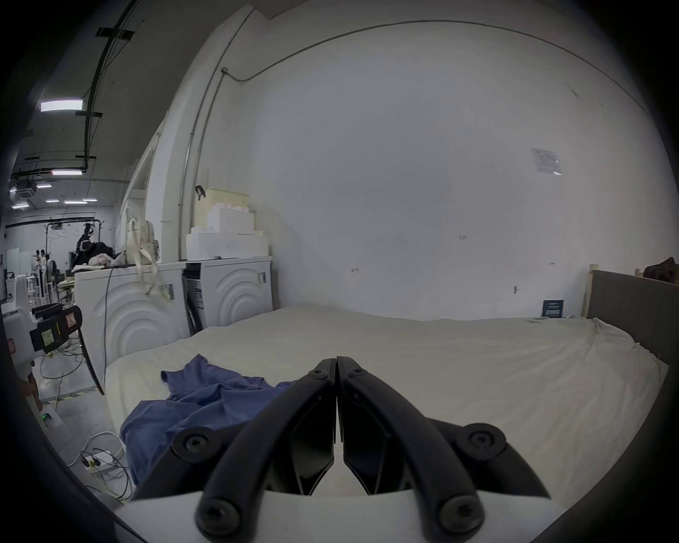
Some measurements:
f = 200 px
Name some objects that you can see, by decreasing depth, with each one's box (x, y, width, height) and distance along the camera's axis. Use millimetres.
1. white foam block: [205, 206, 49, 28]; 1017 mm
2. white washing machine: [184, 257, 88, 71]; 1012 mm
3. white foam block: [186, 232, 82, 28]; 902 mm

